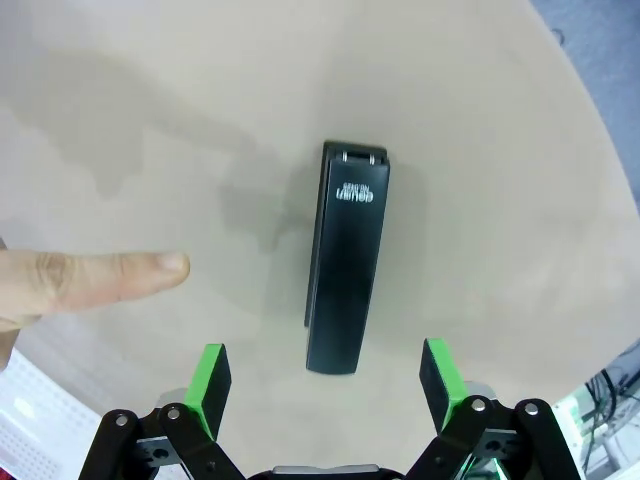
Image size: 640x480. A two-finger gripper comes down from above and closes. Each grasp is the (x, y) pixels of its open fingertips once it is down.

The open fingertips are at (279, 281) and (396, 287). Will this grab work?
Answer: Yes

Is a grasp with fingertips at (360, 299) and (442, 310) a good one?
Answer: No

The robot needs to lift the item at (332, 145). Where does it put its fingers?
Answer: [[296, 246], [389, 256]]

